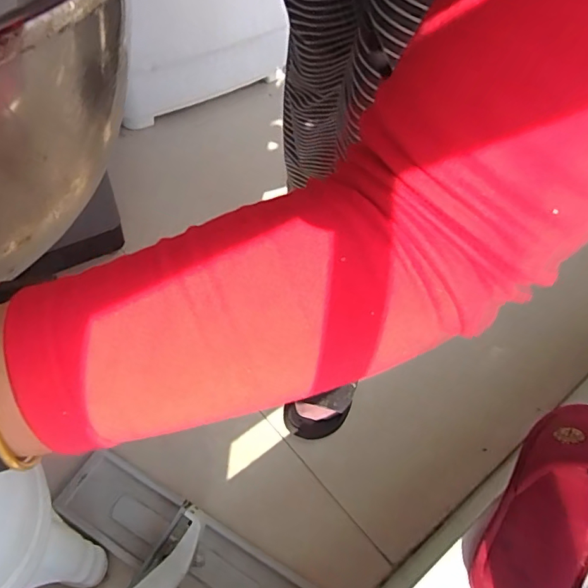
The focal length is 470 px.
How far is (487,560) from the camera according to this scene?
46.4cm

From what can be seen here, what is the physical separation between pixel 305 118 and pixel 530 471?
57.8 cm

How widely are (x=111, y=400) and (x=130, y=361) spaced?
0.01 meters

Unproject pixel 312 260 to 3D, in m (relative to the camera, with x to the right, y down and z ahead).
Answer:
(0.005, -0.010, 0.146)

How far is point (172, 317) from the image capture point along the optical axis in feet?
0.47

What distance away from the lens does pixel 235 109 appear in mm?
1468

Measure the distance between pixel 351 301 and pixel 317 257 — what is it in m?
0.02

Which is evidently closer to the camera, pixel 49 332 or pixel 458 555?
pixel 49 332

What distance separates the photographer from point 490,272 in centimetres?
14.6

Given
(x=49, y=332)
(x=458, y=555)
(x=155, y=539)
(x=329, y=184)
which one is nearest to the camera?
(x=49, y=332)

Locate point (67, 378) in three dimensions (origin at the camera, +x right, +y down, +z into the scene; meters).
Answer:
(-0.070, 0.026, 0.138)

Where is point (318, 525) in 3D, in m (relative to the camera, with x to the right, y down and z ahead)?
(0.036, 0.362, 0.725)

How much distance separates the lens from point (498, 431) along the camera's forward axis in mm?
877

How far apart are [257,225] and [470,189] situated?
0.209 ft

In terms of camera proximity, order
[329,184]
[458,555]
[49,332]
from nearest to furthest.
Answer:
1. [49,332]
2. [329,184]
3. [458,555]

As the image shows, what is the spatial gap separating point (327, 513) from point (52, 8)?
0.74 meters

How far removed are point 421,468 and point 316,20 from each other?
69.3 cm

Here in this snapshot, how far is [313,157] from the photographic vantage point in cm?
84.7

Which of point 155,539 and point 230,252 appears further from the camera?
point 155,539

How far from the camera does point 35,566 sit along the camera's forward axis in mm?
471

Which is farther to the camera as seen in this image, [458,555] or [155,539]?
[155,539]

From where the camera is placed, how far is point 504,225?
0.14m

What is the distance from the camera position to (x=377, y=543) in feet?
2.34
